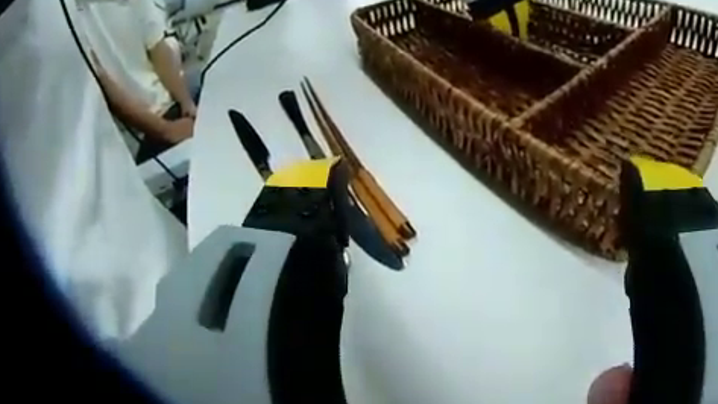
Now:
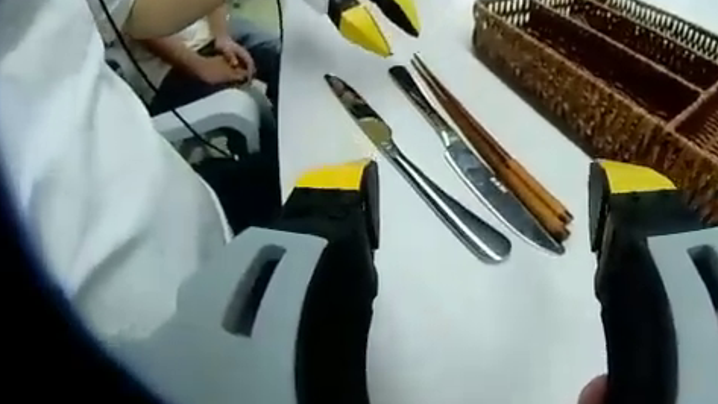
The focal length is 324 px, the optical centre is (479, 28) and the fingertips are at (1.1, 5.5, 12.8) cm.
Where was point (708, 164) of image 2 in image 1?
[560, 165]
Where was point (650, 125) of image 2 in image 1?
[488, 121]
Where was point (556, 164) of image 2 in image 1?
[409, 172]
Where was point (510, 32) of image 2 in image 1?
[372, 38]
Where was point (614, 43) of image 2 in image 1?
[487, 28]
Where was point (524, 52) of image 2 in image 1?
[385, 56]
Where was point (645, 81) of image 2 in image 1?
[522, 65]
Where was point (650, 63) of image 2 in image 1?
[525, 43]
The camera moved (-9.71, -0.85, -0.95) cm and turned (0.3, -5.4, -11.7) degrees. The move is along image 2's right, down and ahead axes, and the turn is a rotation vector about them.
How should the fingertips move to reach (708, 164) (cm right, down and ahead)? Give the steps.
In image 1: (560, 165)
Lens distortion: too large to triangulate
Estimated depth: about 14.0 cm
Right of the camera: about 13.3 cm
Down from the camera: about 7.9 cm
Offset = (right, down, depth) - fingertips = (13.3, 7.9, 14.0) - (1.1, 5.5, 12.8) = (12.2, 2.4, 1.2) cm
Between the fingers? no
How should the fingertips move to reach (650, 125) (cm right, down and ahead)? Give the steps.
In image 1: (488, 121)
Lens distortion: too large to triangulate
Estimated depth: about 17.7 cm
Right of the camera: about 10.8 cm
Down from the camera: about 6.1 cm
Offset = (right, down, depth) - fingertips = (10.8, 6.1, 17.7) - (1.1, 5.5, 12.8) = (9.7, 0.6, 4.9) cm
Between the fingers? no
